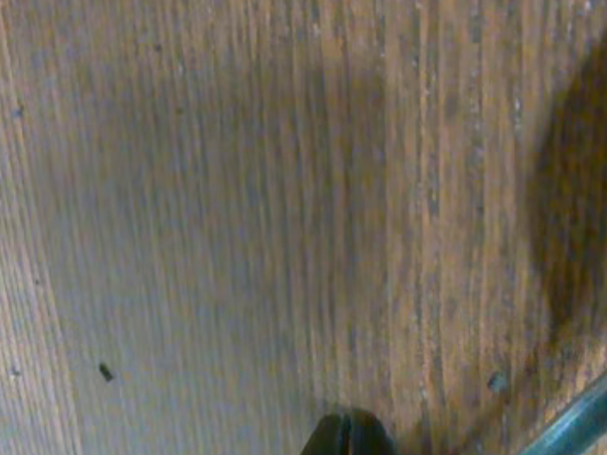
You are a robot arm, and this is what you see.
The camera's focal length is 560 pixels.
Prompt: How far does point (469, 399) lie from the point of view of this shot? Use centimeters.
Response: Roughly 8.3 cm from the viewpoint.

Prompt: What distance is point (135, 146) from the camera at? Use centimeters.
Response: The camera is 10.6 cm from point (135, 146).

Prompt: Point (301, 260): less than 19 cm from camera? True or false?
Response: True

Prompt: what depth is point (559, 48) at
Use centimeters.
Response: Roughly 6.7 cm.

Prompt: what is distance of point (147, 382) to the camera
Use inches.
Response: Its depth is about 4.7 in.

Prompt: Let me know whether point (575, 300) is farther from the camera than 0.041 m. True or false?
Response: True

